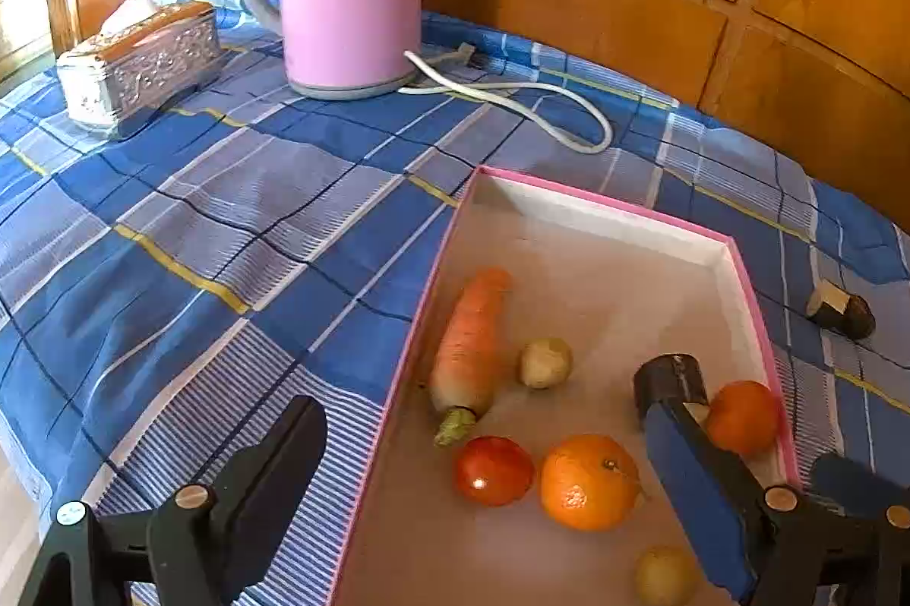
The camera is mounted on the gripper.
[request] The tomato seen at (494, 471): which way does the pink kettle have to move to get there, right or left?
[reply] Right.
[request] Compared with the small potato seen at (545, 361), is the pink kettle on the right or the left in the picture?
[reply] Left.
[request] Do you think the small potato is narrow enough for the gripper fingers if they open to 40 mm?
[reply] Yes.
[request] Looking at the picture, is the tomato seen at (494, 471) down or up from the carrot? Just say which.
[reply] Down.
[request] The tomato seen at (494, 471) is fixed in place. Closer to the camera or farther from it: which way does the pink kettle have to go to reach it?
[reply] Closer.
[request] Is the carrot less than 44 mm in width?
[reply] Yes.
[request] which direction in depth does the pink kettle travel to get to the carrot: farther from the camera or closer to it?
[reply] Closer.
